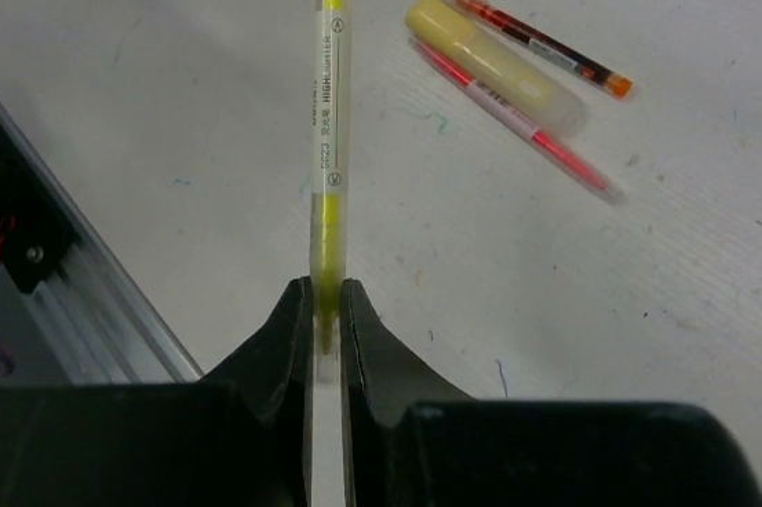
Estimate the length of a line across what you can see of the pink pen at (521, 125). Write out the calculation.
Physical span ≈ 15.4 cm
Edge pixels: (409, 39), (617, 199)
Span in pixels = sqrt((617 - 409)^2 + (199 - 39)^2) = 262 px
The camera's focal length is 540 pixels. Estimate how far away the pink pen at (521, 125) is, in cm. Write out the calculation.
Distance from the camera = focal length * physical span / span in pixels = 540 * 15.4 / 262 = 31.7 cm
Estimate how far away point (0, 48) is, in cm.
54.8
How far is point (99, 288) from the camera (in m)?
0.421
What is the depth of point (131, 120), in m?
0.444
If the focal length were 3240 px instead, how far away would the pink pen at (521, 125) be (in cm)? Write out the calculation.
Distance from the camera = focal length * physical span / span in pixels = 3240 * 15.4 / 262 = 190.4 cm
